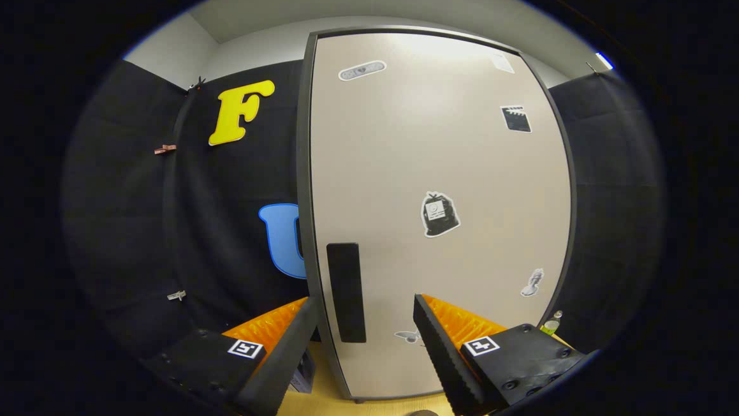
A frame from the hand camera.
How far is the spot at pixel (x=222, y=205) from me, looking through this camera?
0.64 meters
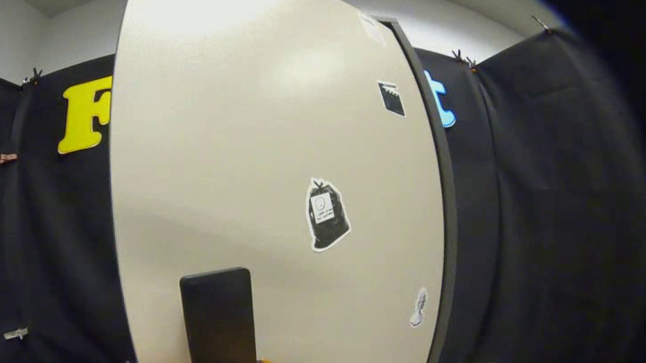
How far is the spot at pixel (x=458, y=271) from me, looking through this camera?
0.91 meters
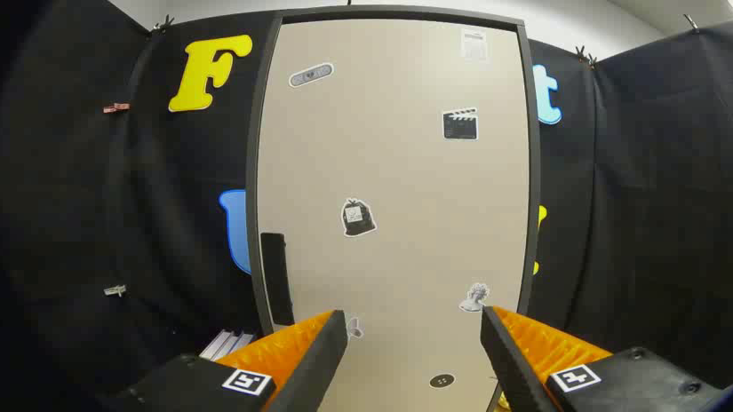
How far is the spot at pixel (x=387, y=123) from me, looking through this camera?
0.37 meters
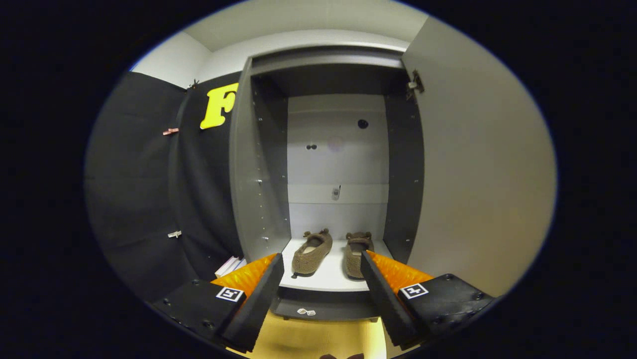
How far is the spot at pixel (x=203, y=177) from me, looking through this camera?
0.68 meters
